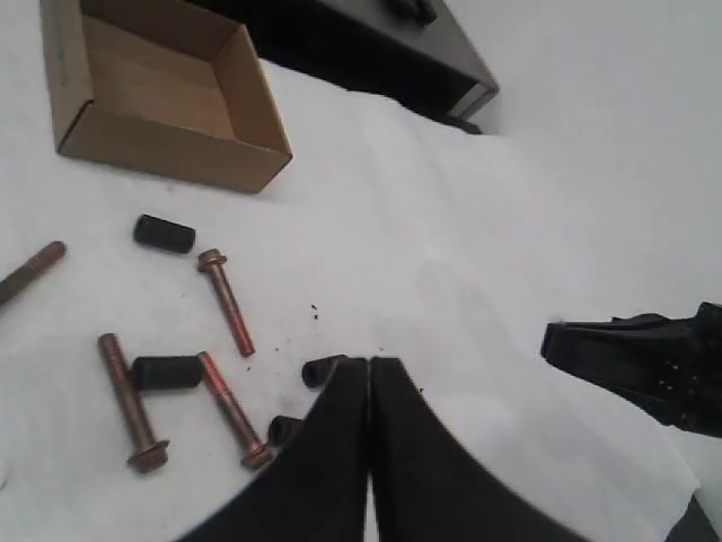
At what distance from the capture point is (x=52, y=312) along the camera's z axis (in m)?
0.29

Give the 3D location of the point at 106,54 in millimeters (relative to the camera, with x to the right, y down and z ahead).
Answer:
(-196, -147, 431)

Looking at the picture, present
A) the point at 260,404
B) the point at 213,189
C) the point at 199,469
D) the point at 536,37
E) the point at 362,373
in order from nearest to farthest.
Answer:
1. the point at 362,373
2. the point at 199,469
3. the point at 260,404
4. the point at 213,189
5. the point at 536,37

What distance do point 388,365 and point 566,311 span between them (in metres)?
0.70

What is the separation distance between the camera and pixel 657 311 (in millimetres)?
781

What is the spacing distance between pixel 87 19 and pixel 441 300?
0.39 metres

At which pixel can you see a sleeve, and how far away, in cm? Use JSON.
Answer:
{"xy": [322, 368], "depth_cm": 37.4}

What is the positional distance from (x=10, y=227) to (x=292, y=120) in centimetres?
31.0

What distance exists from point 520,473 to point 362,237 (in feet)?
0.81

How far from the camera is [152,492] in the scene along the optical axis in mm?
273

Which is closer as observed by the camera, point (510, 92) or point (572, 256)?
point (572, 256)

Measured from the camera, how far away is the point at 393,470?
0.08 m

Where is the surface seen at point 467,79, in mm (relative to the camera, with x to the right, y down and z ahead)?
(168, -266, 888)

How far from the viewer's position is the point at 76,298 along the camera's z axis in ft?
0.99

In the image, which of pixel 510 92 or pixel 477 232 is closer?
pixel 477 232

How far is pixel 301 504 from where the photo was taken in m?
0.07

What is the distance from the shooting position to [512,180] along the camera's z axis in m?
0.92

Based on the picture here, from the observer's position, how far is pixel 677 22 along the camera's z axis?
0.78 metres
